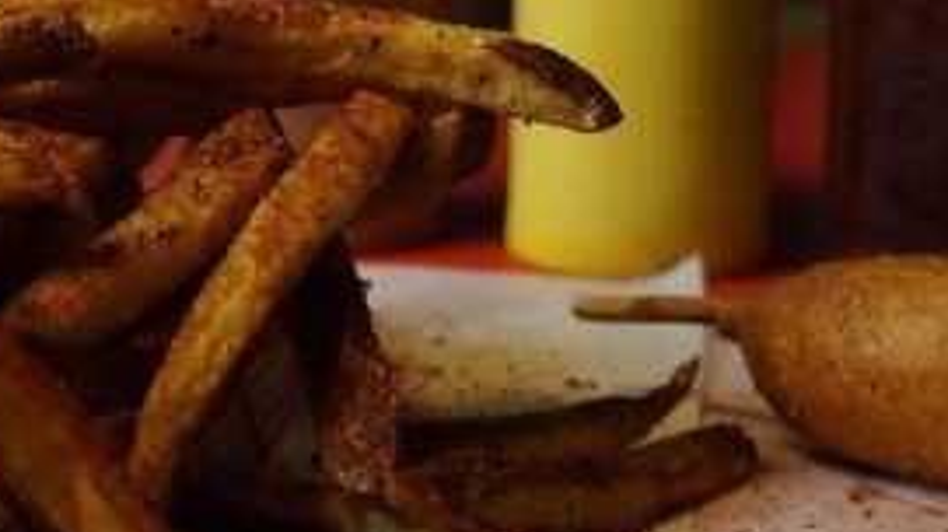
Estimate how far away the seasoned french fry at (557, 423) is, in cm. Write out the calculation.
Endpoints: (400, 447), (691, 388)
Physical size ≈ 4.7 cm
Size in the image = √((691 - 400)² + (447 - 388)²) = 297 px
Focal length ≈ 2340 px
Distance from the camera = focal length · physical size / size in the image = 2340 · 4.7 / 297 = 37.0 cm
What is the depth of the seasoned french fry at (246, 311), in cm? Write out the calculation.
Endpoints: (386, 95), (129, 472)
Physical size ≈ 6.1 cm
Size in the image = √((386 - 129)² + (472 - 95)²) = 456 px
Distance from the camera = focal length · physical size / size in the image = 2340 · 6.1 / 456 = 31.3 cm
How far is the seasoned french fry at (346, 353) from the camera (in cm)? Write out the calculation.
Endpoints: (332, 246), (377, 494)
Physical size ≈ 3.6 cm
Size in the image = √((377 - 332)² + (494 - 246)²) = 252 px
Distance from the camera = focal length · physical size / size in the image = 2340 · 3.6 / 252 = 33.4 cm
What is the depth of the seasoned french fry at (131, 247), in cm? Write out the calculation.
Endpoints: (37, 342), (280, 129)
Physical size ≈ 4.4 cm
Size in the image = √((280 - 37)² + (342 - 129)²) = 323 px
Distance from the camera = focal length · physical size / size in the image = 2340 · 4.4 / 323 = 31.9 cm
